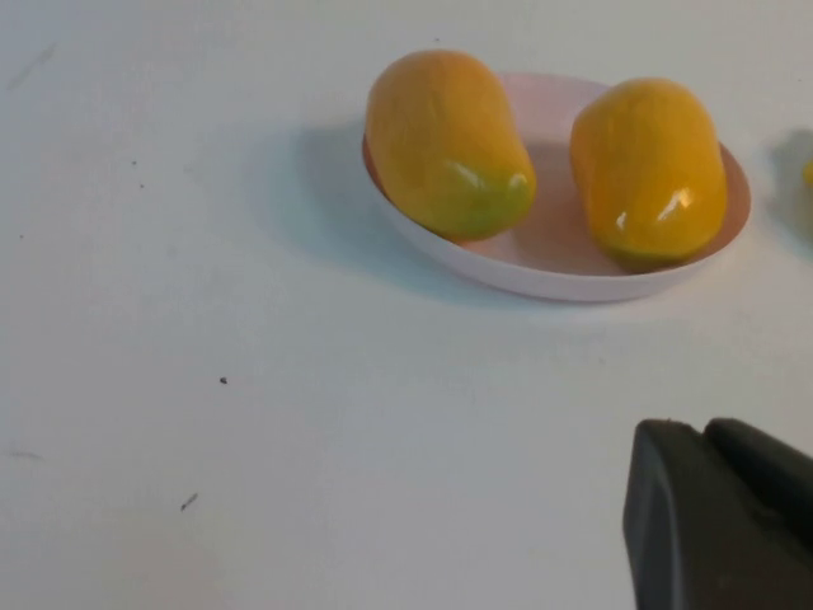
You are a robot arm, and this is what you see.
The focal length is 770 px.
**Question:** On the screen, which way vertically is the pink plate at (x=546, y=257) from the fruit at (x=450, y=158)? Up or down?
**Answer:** Down.

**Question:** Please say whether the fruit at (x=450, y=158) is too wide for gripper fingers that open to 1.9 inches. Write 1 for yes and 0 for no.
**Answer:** 1

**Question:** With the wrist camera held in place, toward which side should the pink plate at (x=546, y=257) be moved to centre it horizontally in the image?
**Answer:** Left.

